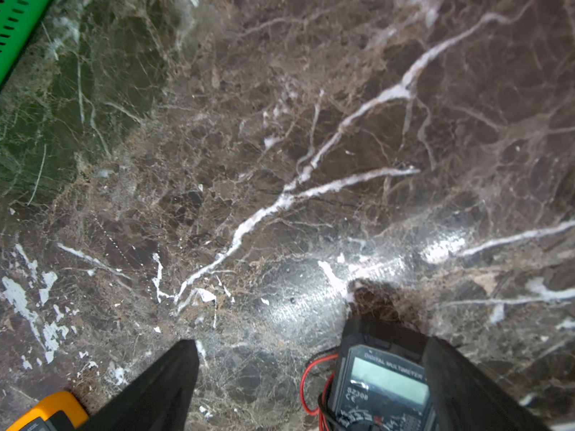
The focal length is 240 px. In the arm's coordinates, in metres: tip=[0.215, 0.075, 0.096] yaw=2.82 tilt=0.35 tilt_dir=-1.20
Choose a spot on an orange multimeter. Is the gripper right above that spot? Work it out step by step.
Orange multimeter: at (57, 413)
Going straight down, the gripper lands at: (338, 264)
Offset right in the image ~ -0.299 m
Offset up in the image ~ -0.182 m
Image right, in the arm's axes = (cos(yaw), sin(yaw)) = (cos(2.82), sin(2.82)) = (-0.949, 0.316)
Image up, in the arm's axes = (-sin(yaw), cos(yaw)) = (-0.316, -0.949)
Move = offset right * image right + offset up * image up = -0.299 * (-0.949, 0.316) + (-0.182) * (-0.316, -0.949) = (0.341, 0.078) m
Goal = tip + move = (0.215, 0.075) + (0.341, 0.078) = (0.556, 0.153) m
Distance to move = sqrt(0.341**2 + 0.078**2) = 0.350 m
Lined up (within 0.02 m)? 0.350 >= 0.02, so no
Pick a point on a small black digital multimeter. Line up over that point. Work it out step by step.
Small black digital multimeter: at (378, 398)
Going straight down, the gripper lands at: (338, 264)
Offset right in the image ~ 0.031 m
Offset up in the image ~ -0.069 m
Image right, in the arm's axes = (cos(yaw), sin(yaw)) = (cos(2.82), sin(2.82)) = (-0.949, 0.316)
Image up, in the arm's axes = (-sin(yaw), cos(yaw)) = (-0.316, -0.949)
Move = offset right * image right + offset up * image up = 0.031 * (-0.949, 0.316) + (-0.069) * (-0.316, -0.949) = (-0.008, 0.075) m
Goal = tip + move = (0.215, 0.075) + (-0.008, 0.075) = (0.207, 0.150) m
Distance to move = sqrt((-0.008)**2 + 0.075**2) = 0.075 m
Lined up before moving (within 0.02 m)? 0.075 >= 0.02, so no
